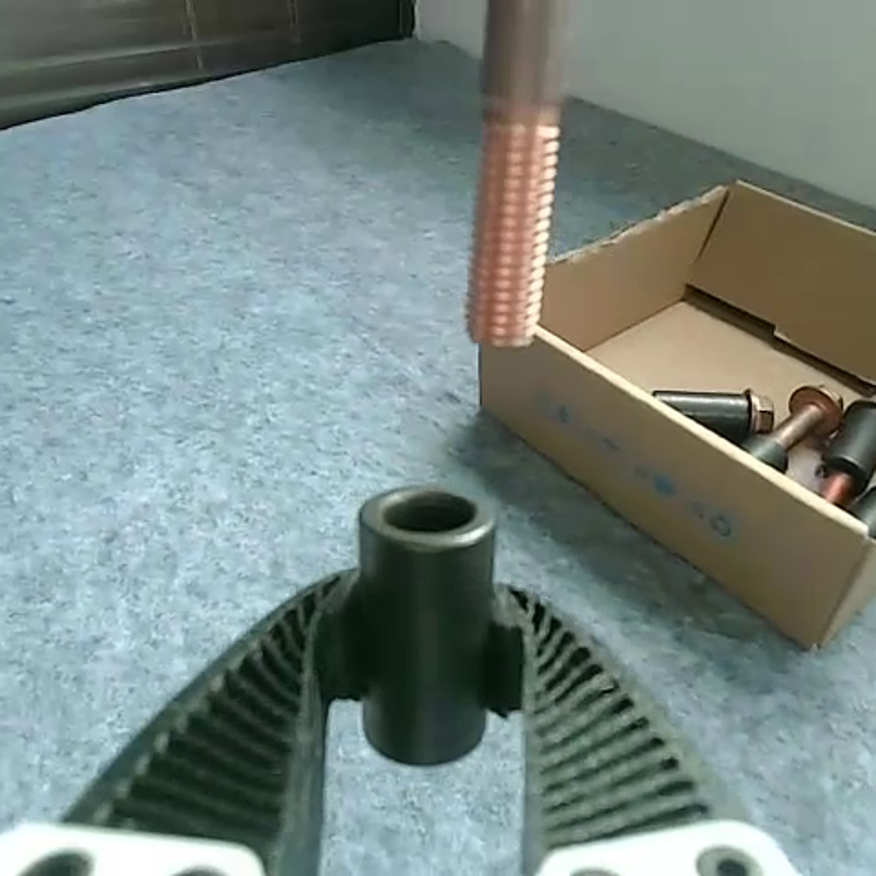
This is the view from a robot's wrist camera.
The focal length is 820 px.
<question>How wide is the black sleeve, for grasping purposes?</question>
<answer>The black sleeve is roughly 0.019 m across.</answer>
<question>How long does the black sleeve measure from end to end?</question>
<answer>Based on the photo, the length of the black sleeve is estimated at 0.038 m.</answer>
